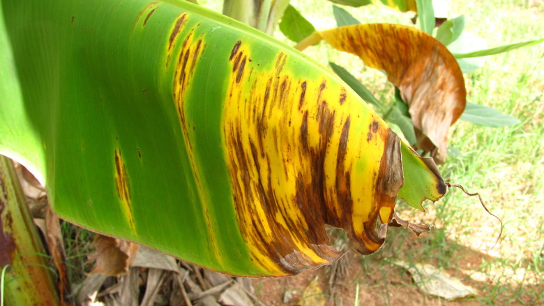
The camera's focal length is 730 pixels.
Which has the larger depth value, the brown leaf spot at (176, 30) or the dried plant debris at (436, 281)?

the dried plant debris

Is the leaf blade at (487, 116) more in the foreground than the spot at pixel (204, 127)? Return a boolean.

false

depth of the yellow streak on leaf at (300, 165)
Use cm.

roughly 90.6 centimetres

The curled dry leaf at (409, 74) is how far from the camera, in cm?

roughly 123.3 centimetres

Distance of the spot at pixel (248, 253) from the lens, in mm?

roughly 965 millimetres

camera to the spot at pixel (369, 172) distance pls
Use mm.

roughly 865 millimetres

